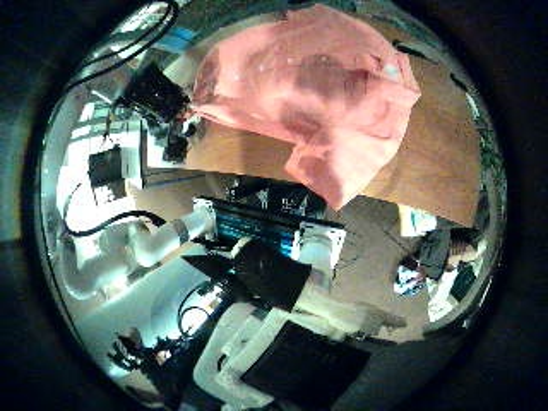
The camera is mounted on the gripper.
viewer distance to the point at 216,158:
0.36 m
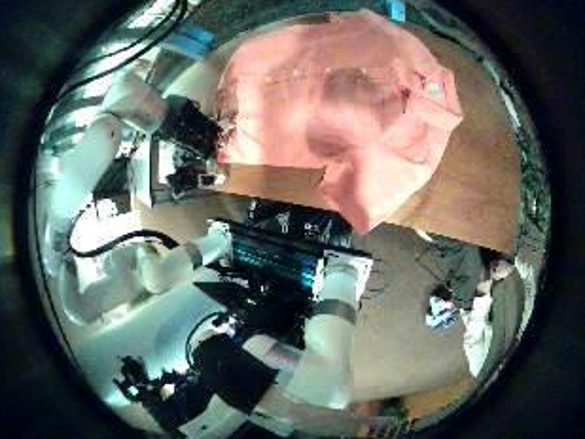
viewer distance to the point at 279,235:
0.44 m
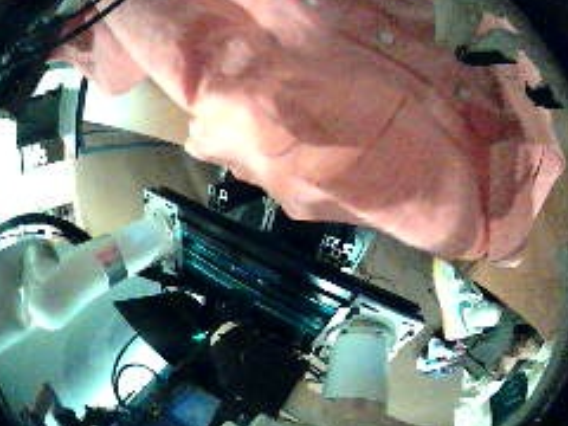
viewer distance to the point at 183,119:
0.19 m
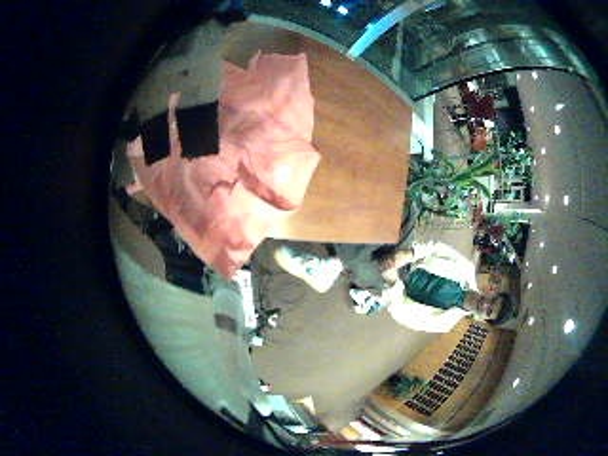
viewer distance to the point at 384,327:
1.57 m
